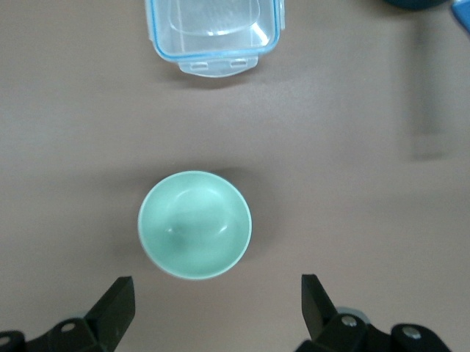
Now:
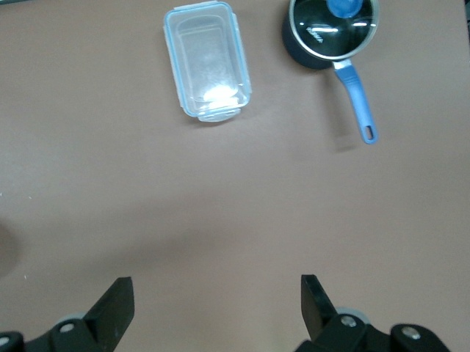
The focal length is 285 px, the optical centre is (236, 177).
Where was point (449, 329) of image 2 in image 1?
out of view
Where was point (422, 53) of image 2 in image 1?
out of view
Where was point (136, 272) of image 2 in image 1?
[63, 303]
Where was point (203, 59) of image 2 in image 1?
out of view
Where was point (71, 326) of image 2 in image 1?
on the gripper
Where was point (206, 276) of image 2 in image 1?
[170, 326]
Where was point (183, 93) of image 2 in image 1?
[160, 17]
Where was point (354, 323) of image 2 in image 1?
on the gripper
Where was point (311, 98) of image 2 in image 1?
[385, 62]
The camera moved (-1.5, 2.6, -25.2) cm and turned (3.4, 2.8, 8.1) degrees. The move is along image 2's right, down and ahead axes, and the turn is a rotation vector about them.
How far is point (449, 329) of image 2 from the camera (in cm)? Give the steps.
Same point in image 1: out of view, so can't triangulate
Depth ≈ 68.3 cm
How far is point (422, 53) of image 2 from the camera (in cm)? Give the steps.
Same point in image 1: out of view, so can't triangulate
Depth ≈ 62.8 cm
